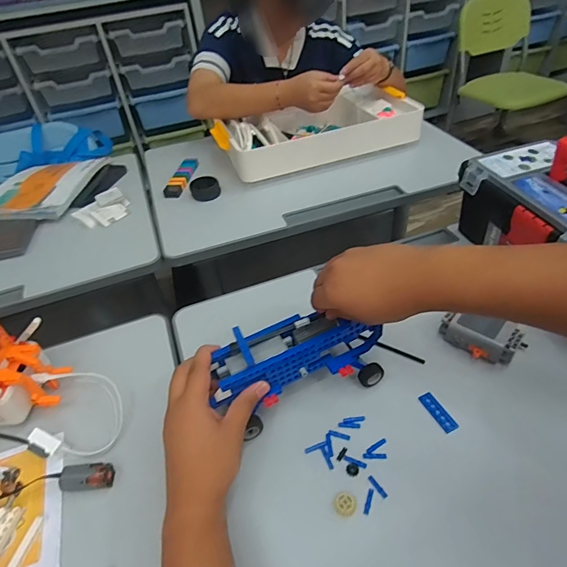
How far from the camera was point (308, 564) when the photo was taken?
355 mm

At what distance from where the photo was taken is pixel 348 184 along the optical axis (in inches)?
36.89

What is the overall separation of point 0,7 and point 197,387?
1.862m

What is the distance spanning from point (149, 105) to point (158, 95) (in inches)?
2.54

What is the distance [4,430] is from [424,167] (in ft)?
3.033

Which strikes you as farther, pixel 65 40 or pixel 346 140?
pixel 65 40

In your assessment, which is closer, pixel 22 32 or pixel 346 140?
pixel 346 140

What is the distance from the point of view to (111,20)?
1.651 meters

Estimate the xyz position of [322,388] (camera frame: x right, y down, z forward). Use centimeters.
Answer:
(4.6, 12.5, 49.0)

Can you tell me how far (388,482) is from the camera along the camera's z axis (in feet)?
1.324

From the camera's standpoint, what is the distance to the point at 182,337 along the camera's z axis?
56.6cm

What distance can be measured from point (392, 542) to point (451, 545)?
0.053 meters

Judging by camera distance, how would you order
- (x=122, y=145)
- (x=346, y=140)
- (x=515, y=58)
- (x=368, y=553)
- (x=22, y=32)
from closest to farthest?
(x=368, y=553) → (x=346, y=140) → (x=22, y=32) → (x=122, y=145) → (x=515, y=58)

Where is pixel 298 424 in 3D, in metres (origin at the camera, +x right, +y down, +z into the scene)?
(0.016, 0.157, 0.456)

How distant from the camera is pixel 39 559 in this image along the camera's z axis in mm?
382

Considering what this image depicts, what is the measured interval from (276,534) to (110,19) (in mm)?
1939

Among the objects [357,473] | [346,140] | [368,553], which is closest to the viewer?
[368,553]

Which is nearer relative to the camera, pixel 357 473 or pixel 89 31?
pixel 357 473

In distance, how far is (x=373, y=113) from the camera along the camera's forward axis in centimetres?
92.3

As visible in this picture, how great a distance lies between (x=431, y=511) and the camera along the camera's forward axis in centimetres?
38.9

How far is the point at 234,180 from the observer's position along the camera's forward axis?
86.3 cm

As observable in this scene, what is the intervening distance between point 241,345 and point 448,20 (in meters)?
2.492

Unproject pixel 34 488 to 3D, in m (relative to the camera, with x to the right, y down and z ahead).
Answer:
(-0.263, 0.216, 0.433)
